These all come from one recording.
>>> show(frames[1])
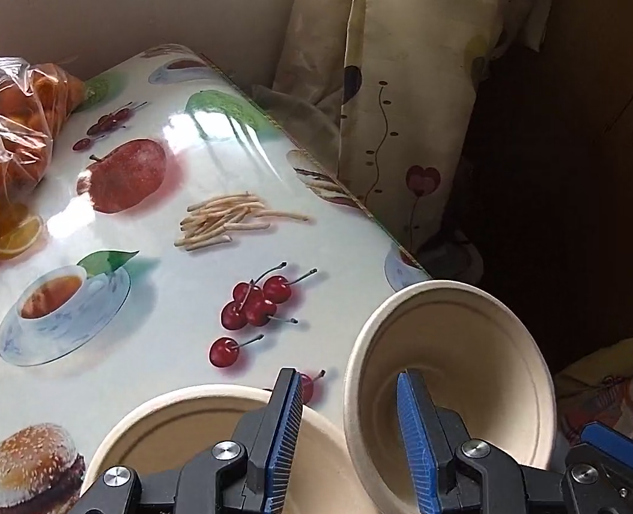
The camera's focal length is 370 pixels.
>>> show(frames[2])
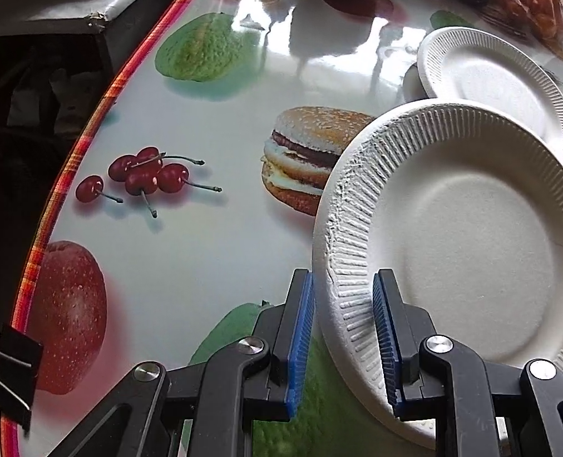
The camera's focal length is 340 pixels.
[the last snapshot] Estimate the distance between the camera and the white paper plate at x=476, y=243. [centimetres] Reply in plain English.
Seen from the camera, the white paper plate at x=476, y=243 lies at a depth of 14 centimeters.
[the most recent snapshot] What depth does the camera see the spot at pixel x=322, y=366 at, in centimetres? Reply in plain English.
The distance from the camera to the spot at pixel x=322, y=366 comes out to 15 centimeters.
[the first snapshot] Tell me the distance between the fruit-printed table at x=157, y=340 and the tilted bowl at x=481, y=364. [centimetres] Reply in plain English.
Going straight from the fruit-printed table at x=157, y=340 to the tilted bowl at x=481, y=364 covers 19 centimeters.
